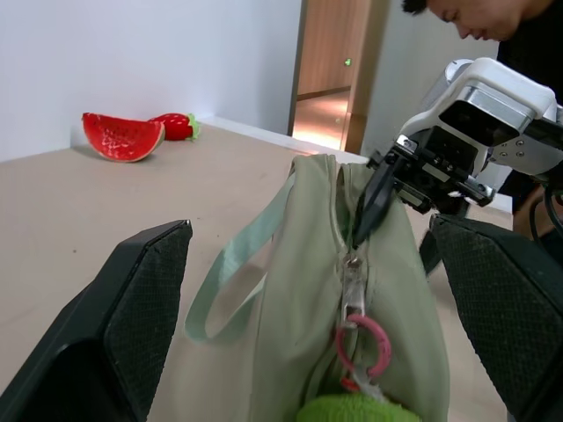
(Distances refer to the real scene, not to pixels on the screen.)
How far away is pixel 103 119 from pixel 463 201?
60.8cm

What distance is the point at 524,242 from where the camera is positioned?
7.4 cm

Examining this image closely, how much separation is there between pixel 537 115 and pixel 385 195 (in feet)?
0.292

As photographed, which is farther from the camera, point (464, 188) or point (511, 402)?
point (464, 188)

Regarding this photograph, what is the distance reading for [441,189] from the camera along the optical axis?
24.4 cm

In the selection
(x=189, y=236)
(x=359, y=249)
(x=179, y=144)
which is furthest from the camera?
(x=179, y=144)

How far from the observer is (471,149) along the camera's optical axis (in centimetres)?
22.4

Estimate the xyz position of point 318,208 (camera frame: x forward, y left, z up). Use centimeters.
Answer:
(20.3, -2.1, 0.2)

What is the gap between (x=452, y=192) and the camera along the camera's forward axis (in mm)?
247

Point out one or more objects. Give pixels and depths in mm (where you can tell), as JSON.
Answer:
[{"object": "person", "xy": [493, 26], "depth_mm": 666}, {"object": "light green strap", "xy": [230, 275]}, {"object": "reddish ring", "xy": [362, 341]}]

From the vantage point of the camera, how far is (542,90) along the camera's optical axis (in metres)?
0.184

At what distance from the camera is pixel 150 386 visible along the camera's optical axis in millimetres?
71

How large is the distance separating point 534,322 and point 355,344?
87 mm

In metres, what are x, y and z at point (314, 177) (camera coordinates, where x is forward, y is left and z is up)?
(0.222, -0.020, 0.022)

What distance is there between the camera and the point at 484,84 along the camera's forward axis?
0.610ft

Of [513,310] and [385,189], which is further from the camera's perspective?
[385,189]

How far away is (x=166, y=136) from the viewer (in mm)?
746

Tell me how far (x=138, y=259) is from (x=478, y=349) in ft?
0.257
